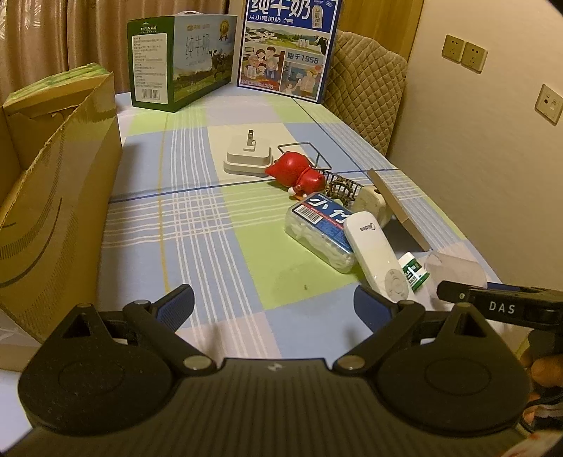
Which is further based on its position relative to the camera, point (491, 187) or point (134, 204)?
point (491, 187)

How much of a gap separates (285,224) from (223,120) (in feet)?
0.97

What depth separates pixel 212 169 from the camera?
34.2 centimetres

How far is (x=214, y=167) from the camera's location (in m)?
0.35

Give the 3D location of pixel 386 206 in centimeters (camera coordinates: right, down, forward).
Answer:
(11.9, -1.8, 26.3)

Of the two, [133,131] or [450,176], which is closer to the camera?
[133,131]

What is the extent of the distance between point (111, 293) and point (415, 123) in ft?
3.38

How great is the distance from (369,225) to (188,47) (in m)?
0.47

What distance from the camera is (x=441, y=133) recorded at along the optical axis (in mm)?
744

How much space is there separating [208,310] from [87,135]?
19.9 cm

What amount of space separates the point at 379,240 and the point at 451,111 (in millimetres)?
780

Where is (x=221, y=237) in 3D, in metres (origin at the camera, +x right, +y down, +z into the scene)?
(-0.054, 0.014, 0.261)

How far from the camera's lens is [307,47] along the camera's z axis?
51.3 cm

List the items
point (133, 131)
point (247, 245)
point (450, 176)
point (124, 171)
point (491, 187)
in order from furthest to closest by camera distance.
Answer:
point (450, 176) → point (491, 187) → point (133, 131) → point (124, 171) → point (247, 245)

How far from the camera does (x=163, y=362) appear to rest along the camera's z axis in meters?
0.06

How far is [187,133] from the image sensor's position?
409 mm

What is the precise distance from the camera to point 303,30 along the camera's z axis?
0.48 meters

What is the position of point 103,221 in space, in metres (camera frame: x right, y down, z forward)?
(-0.188, -0.002, 0.244)

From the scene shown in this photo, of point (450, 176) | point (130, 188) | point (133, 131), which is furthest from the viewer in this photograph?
point (450, 176)

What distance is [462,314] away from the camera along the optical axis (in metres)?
0.07

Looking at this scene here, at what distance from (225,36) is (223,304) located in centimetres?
61.6

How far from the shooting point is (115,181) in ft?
0.99
